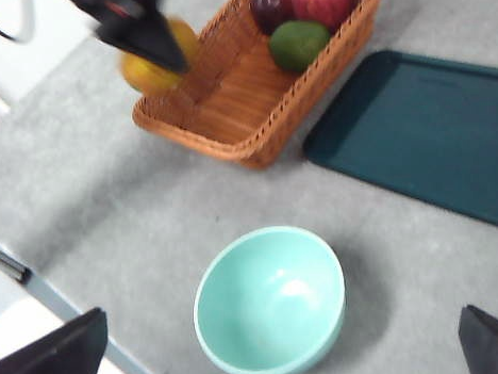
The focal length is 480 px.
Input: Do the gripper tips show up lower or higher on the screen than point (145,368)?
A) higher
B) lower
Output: A
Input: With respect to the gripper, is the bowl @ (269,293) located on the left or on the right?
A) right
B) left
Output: B
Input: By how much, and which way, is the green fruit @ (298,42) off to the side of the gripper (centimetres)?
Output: 1.6cm to the right
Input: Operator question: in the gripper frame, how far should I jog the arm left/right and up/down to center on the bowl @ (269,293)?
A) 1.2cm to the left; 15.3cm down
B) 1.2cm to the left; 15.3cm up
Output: A
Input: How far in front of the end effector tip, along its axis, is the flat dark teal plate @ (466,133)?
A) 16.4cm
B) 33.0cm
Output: B
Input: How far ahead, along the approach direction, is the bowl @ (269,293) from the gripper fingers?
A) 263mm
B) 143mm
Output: A
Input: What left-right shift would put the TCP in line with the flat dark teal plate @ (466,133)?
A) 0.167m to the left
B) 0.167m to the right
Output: B
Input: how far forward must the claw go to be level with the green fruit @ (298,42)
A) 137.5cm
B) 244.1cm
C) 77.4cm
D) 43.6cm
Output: D
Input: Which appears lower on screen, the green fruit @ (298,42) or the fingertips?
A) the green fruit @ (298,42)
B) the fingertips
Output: B
